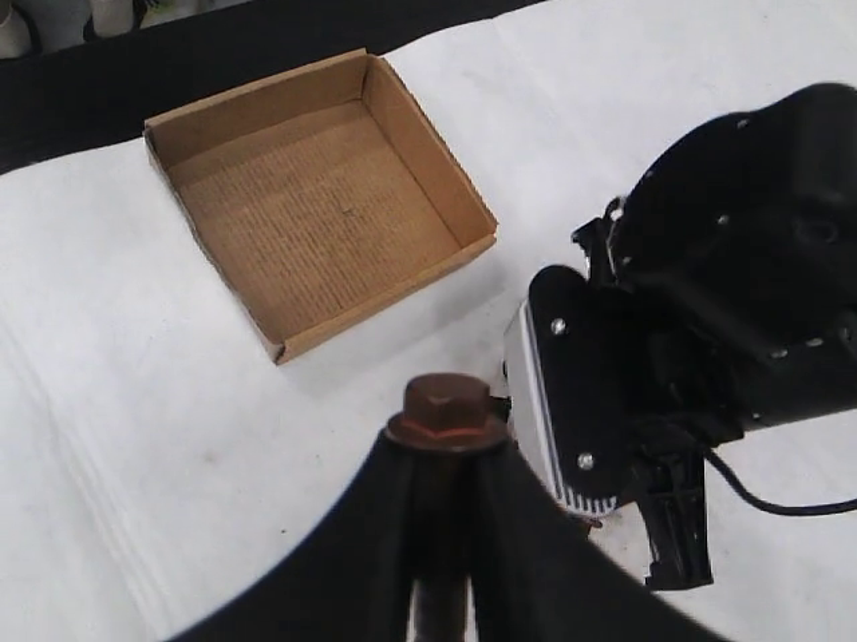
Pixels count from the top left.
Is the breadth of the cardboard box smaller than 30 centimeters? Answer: yep
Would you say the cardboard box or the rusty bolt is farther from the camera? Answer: Given the cardboard box and the rusty bolt, the farther one from the lens is the cardboard box.
